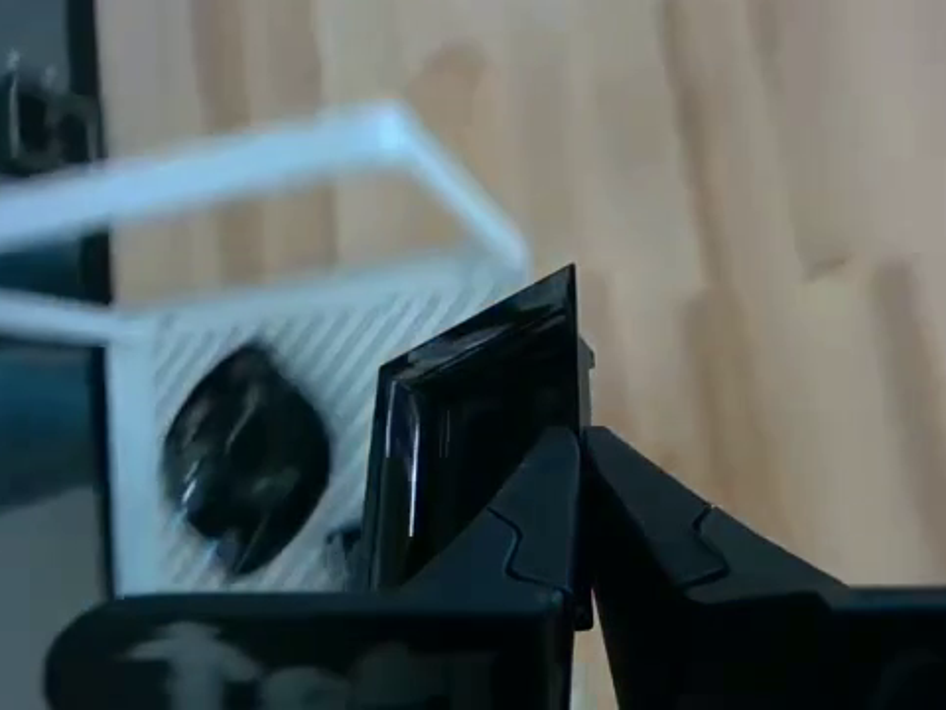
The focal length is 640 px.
Confirm or deny: the glossy black teardrop-shaped plate at [247, 452] is wider than 3 centimetres.
A) No
B) Yes
B
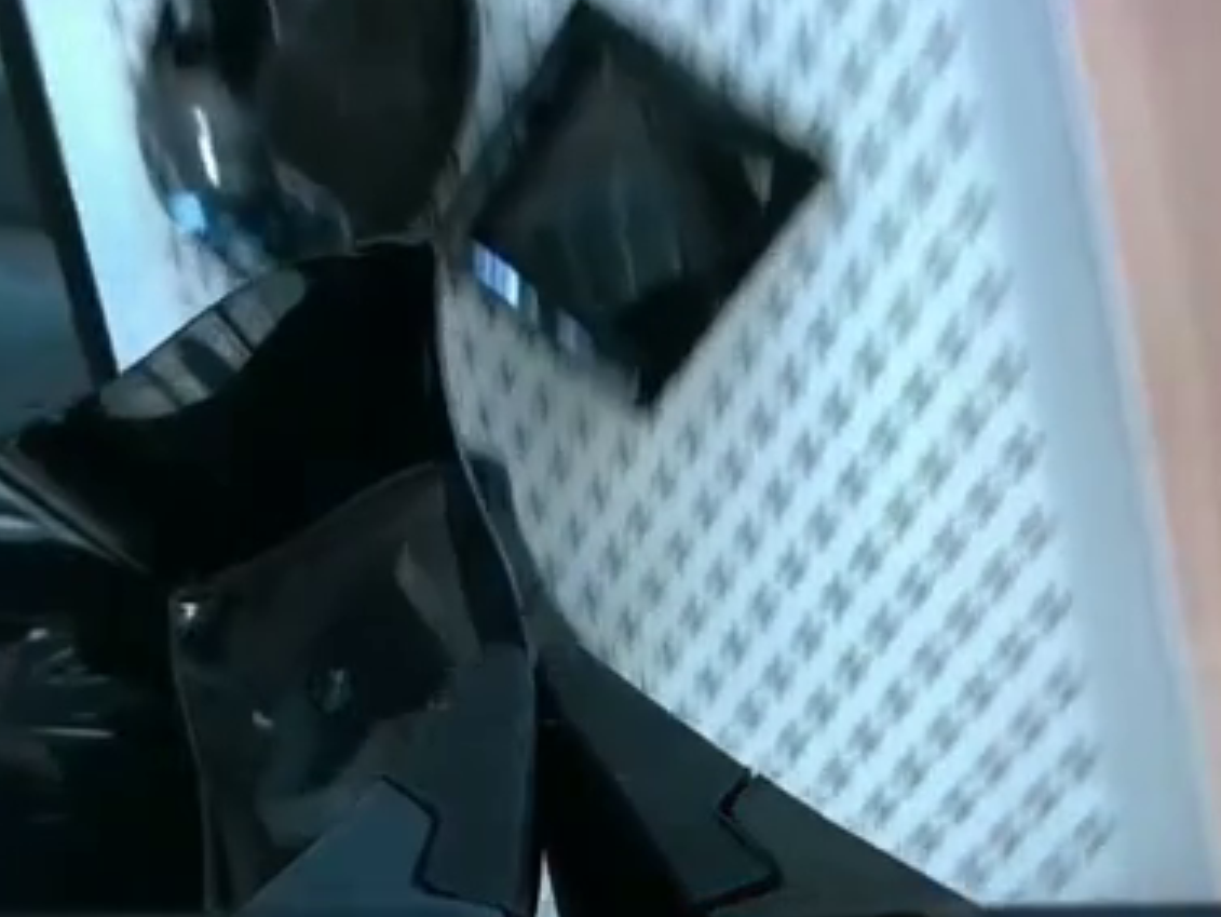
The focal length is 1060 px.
Confirm or deny: the square black mini plate at [636, 189] is wider than 10 centimetres.
A) No
B) Yes
A
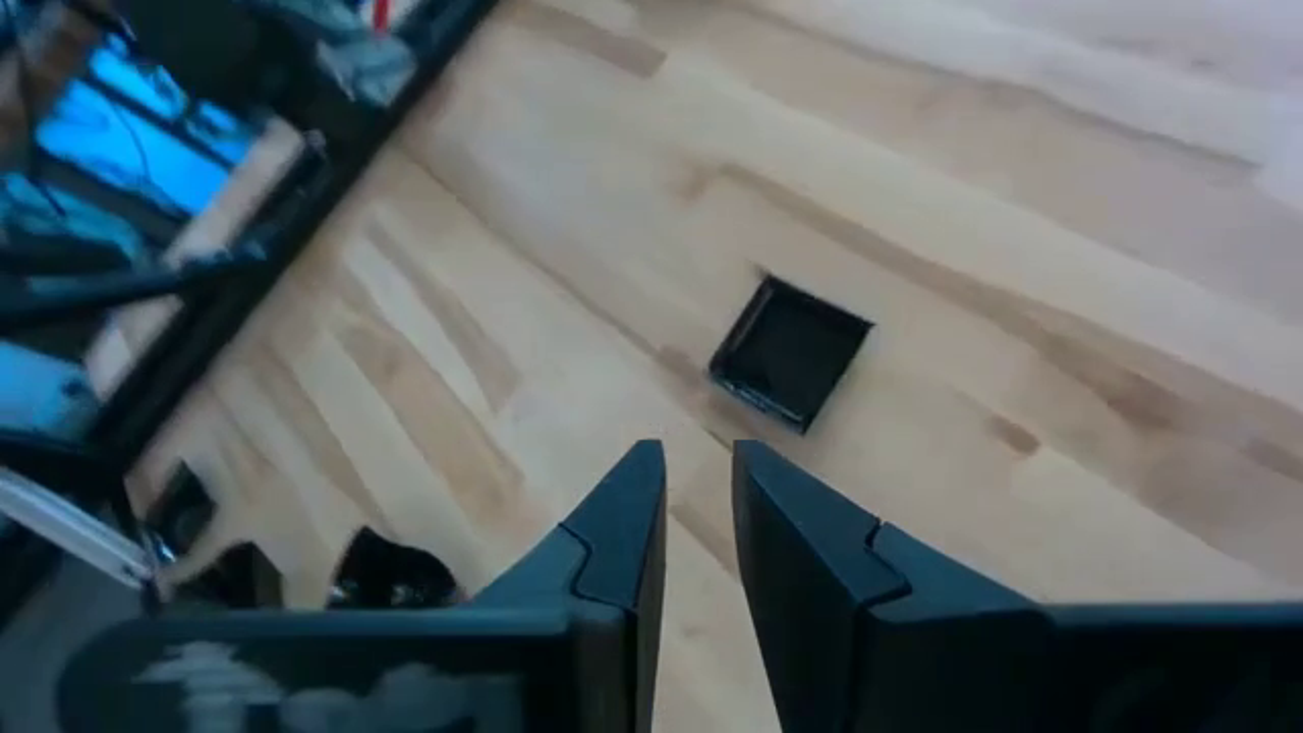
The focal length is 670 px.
Confirm or deny: the square mini plate at [784, 355] is wider than 9 centimetres.
A) No
B) Yes
A
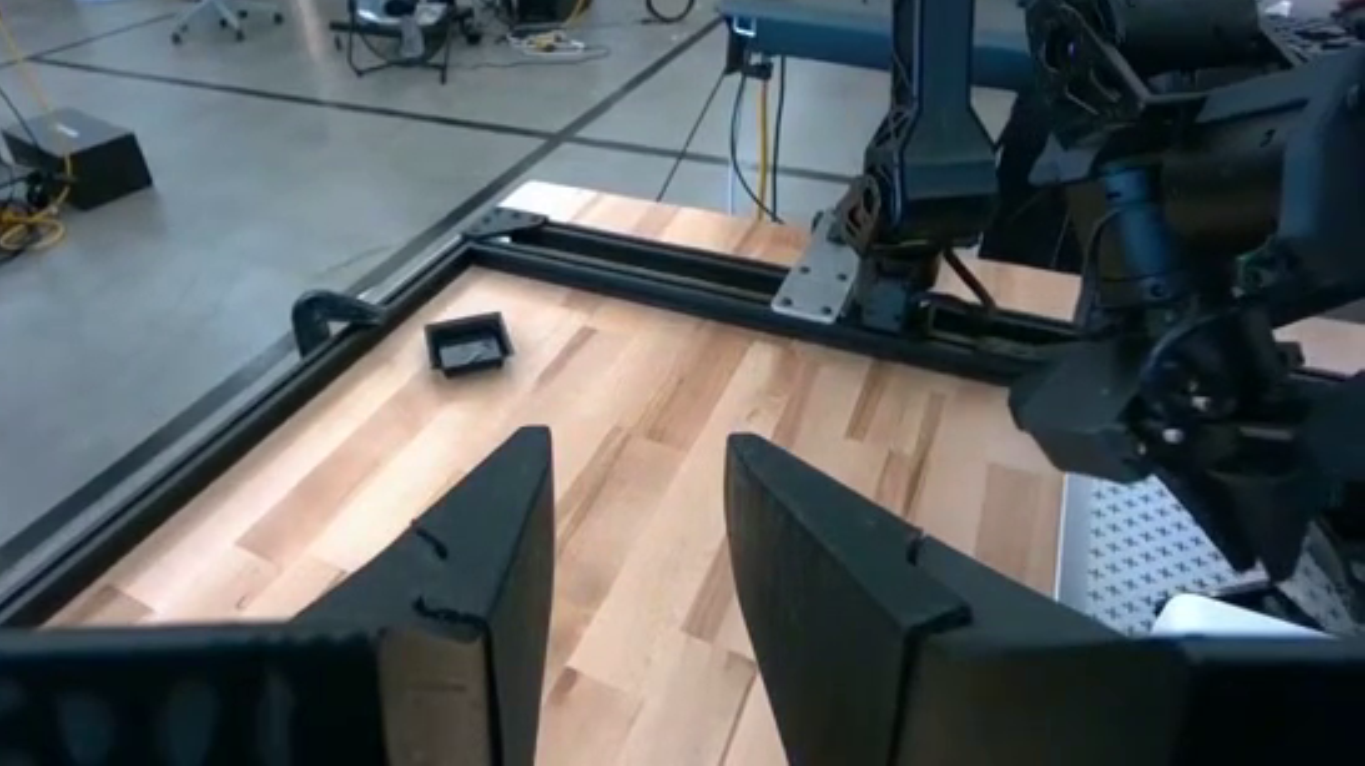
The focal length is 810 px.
Confirm or deny: the dark block at [76, 138] is wider than 70 centimetres.
A) No
B) Yes
A
